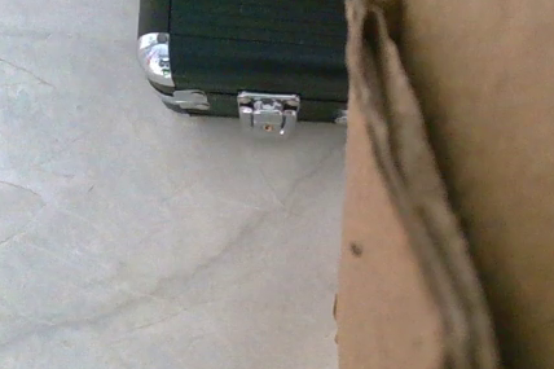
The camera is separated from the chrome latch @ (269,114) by 22 centimetres.
